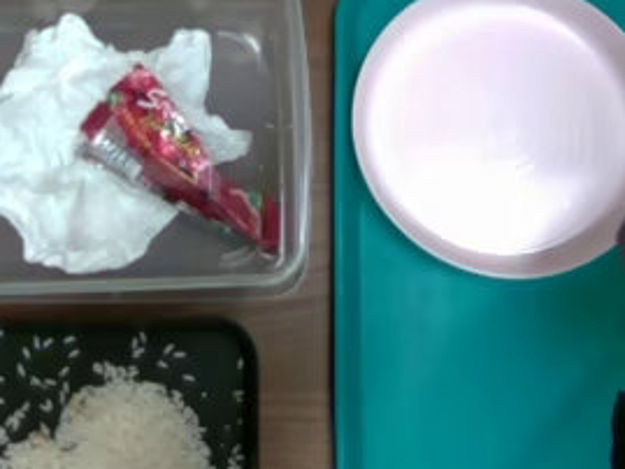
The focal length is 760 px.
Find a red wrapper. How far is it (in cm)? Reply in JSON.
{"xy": [145, 145], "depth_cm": 42.7}
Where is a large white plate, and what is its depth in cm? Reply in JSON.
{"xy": [505, 94], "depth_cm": 47.7}
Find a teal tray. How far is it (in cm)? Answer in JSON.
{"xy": [484, 365], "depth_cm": 44.4}
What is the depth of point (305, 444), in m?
0.440
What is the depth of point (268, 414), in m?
0.444
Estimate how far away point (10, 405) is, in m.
0.449
